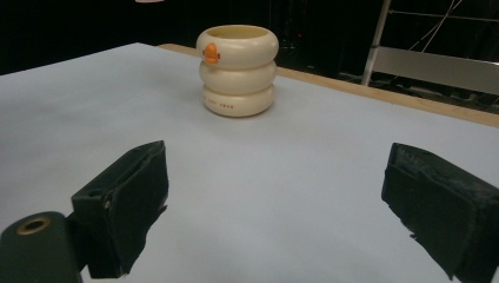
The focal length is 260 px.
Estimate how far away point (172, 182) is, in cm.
24.2
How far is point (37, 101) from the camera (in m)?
0.373
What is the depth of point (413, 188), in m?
0.077
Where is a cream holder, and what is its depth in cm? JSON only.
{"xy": [238, 48], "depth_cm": 28.6}
